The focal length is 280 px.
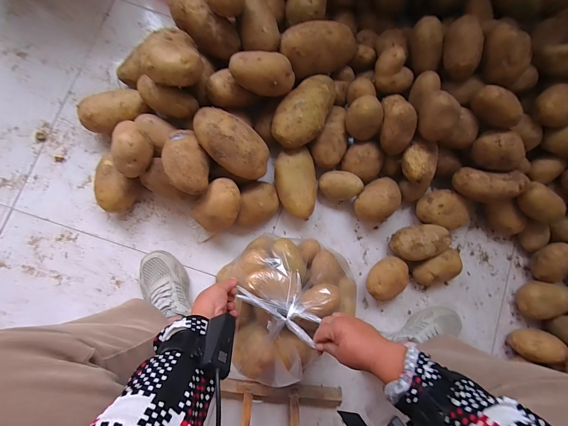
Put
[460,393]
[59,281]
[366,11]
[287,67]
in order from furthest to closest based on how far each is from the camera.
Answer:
1. [366,11]
2. [59,281]
3. [287,67]
4. [460,393]

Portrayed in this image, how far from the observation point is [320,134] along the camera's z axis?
63.1 cm

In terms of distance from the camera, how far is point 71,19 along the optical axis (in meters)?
0.734

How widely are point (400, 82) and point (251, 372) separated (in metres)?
0.687

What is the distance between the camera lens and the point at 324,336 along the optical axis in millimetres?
439

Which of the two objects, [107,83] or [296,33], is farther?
[107,83]

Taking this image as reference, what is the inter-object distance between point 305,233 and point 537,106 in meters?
0.575

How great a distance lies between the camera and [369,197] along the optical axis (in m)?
0.632

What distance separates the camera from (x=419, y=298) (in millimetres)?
699

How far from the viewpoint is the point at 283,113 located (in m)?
0.601

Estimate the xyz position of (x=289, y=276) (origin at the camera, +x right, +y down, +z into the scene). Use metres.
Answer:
(0.011, 0.121, 0.528)

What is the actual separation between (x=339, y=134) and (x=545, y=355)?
680 mm

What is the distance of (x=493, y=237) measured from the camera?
735 mm

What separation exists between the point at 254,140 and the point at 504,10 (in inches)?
26.32

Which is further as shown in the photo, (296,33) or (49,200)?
(49,200)

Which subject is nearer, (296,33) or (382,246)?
(296,33)

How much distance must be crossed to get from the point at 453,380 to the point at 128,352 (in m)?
0.395

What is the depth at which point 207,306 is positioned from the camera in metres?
0.409

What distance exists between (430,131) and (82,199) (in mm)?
818

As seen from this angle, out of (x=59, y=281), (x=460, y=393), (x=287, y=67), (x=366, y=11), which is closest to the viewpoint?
(x=460, y=393)

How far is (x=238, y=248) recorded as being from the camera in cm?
67.9

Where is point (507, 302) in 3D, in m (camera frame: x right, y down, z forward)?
(0.578, 0.232, 0.720)

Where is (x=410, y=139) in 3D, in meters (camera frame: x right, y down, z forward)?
(0.279, -0.163, 0.615)
